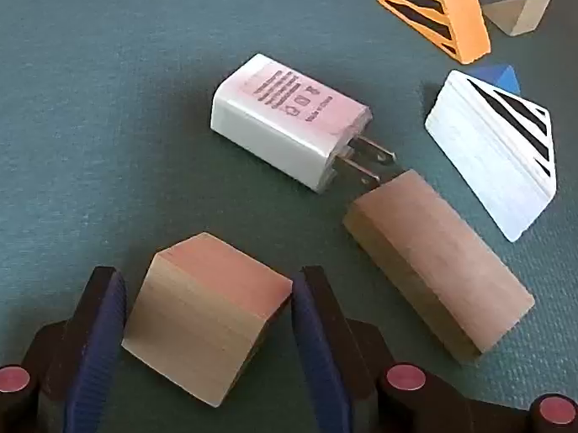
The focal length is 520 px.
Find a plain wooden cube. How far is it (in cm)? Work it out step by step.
Pixel: (207, 303)
Edge pixels: (145, 278), (255, 346)
Size in pixels = √((255 − 145)² + (346 − 278)²) = 129 px
True size ≈ 2.9 cm
Depth = focal length × true size / size in pixels = 520 × 2.9 / 129 = 11.7 cm
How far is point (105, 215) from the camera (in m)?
0.151
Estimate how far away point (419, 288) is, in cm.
13.2
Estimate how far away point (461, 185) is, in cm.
17.1
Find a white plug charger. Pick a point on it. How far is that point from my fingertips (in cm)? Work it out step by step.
Where the fingertips would meet: pixel (211, 279), depth ≈ 13.1 cm
White plug charger: pixel (277, 113), depth ≈ 15.7 cm
Ahead = object depth − fingertip depth = 15.7 − 13.1 = 2.6 cm
Right of the fingertips ≈ 2.0 cm
Down from the fingertips ≈ -4.4 cm
Total distance = √(ahead² + right² + down²) = √(2.6² + 2.0² + (-4.4)²) = 5.5 cm
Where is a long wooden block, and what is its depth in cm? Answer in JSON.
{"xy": [450, 276], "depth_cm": 13.0}
